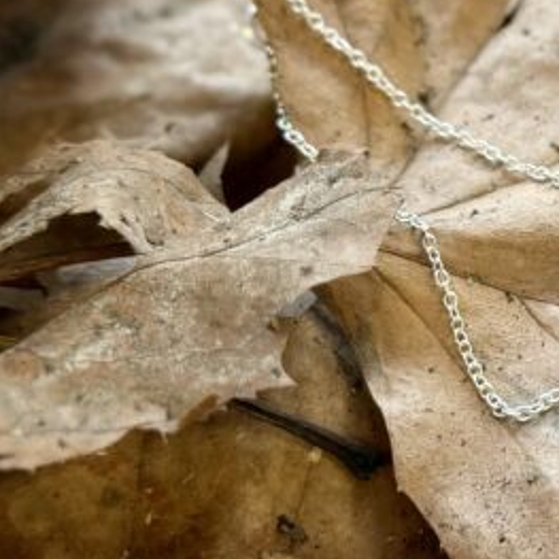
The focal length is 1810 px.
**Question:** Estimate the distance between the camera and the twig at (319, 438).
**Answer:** 22.4 cm

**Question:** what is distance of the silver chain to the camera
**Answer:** 23.5 cm

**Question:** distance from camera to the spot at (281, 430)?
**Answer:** 22.2 cm

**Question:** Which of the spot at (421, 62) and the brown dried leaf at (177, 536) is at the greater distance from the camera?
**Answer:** the spot at (421, 62)

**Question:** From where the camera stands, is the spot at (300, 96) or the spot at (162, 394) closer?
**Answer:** the spot at (162, 394)

